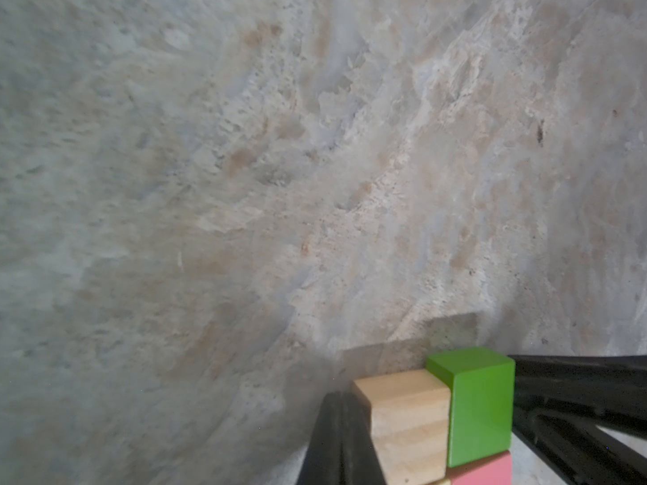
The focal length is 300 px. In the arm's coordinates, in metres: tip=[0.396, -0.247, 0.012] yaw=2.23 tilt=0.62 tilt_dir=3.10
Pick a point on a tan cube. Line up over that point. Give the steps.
Tan cube: at (405, 400)
Going straight down, the gripper lands at: (327, 402)
Gap right in the image ≈ 0.020 m
Gap up in the image ≈ 0.002 m
Image right, in the arm's axes = (cos(yaw), sin(yaw)) = (cos(2.23), sin(2.23)) = (-0.612, 0.790)
Image up, in the arm's axes = (-sin(yaw), cos(yaw)) = (-0.790, -0.612)
Move = gap right * image right + gap up * image up = 0.020 * (-0.612, 0.790) + 0.002 * (-0.790, -0.612) = (-0.014, 0.015) m
New position = tip + move = (0.396, -0.247) + (-0.014, 0.015) = (0.382, -0.232) m
Length of the move = sqrt((-0.014)^2 + 0.015^2) = 0.021 m
Lined up to begin with (within 0.02 m)? 0.021 >= 0.02, so no
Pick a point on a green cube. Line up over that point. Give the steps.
Green cube: at (476, 372)
Going straight down, the gripper lands at: (327, 402)
Gap right in the image ≈ 0.049 m
Gap up in the image ≈ 0.006 m
Image right, in the arm's axes = (cos(yaw), sin(yaw)) = (cos(2.23), sin(2.23)) = (-0.612, 0.790)
Image up, in the arm's axes = (-sin(yaw), cos(yaw)) = (-0.790, -0.612)
Move = gap right * image right + gap up * image up = 0.049 * (-0.612, 0.790) + 0.006 * (-0.790, -0.612) = (-0.035, 0.035) m
New position = tip + move = (0.396, -0.247) + (-0.035, 0.035) = (0.361, -0.212) m
Length of the move = sqrt((-0.035)^2 + 0.035^2) = 0.049 m
Lined up to begin with (within 0.02 m)? 0.049 >= 0.02, so no
